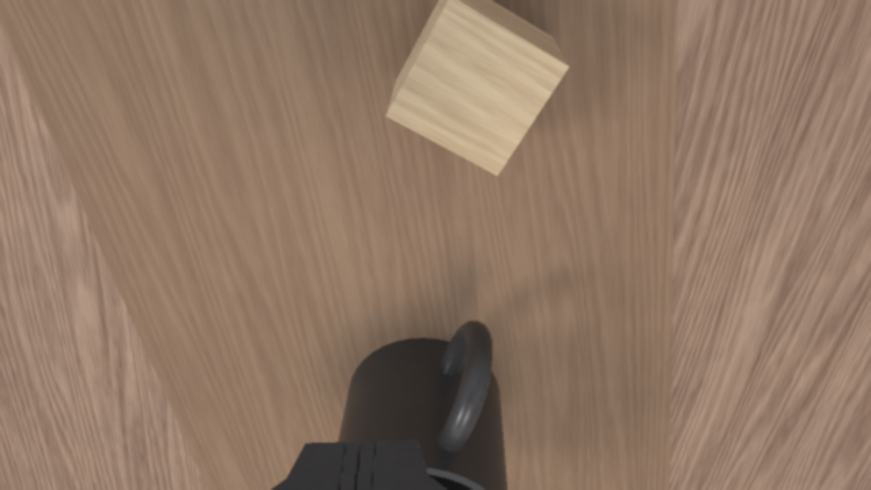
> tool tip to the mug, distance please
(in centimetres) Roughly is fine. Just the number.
14
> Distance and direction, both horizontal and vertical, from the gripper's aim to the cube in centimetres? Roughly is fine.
right by 3; up by 4
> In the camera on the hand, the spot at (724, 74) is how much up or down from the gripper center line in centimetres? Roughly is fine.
up by 3
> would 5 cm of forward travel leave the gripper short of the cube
Yes.
